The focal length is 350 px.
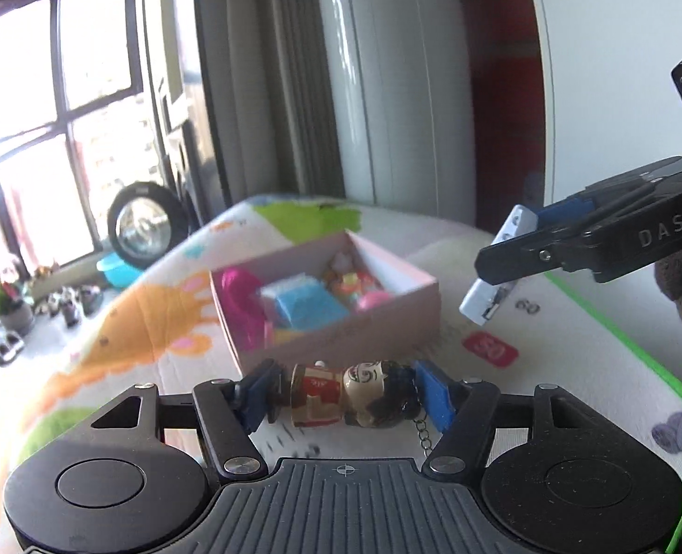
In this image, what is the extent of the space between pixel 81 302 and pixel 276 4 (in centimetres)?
197.9

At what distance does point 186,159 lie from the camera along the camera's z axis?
3.510 feet

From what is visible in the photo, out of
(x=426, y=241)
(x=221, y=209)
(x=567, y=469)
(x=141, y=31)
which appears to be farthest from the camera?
(x=141, y=31)

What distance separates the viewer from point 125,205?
1.505m

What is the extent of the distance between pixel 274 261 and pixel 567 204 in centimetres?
34.2

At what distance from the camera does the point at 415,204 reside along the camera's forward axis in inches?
28.69

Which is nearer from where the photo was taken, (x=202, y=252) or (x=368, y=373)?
(x=368, y=373)

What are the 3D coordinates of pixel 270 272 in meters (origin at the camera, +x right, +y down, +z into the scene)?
(-0.090, -0.005, 0.439)

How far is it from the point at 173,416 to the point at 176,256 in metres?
0.535

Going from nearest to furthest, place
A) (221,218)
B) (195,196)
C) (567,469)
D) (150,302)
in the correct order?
(567,469), (150,302), (221,218), (195,196)

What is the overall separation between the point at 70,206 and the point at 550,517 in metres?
2.795

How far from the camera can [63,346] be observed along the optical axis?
1.396 m

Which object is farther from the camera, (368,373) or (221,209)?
(221,209)

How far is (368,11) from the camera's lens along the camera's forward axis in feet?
1.814

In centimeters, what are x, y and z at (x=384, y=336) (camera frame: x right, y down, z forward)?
(3.9, 5.3, 30.7)

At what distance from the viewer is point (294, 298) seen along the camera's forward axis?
1.192 ft

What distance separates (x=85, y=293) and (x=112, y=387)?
1984mm

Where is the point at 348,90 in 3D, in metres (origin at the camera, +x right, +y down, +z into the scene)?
(0.016, -0.409, 0.686)

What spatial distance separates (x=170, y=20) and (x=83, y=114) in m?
1.037

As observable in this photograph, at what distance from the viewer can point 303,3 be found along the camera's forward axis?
2.142 feet

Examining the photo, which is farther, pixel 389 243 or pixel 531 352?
pixel 389 243

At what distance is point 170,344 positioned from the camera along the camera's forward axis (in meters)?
0.393

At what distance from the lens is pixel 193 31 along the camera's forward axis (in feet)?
2.180
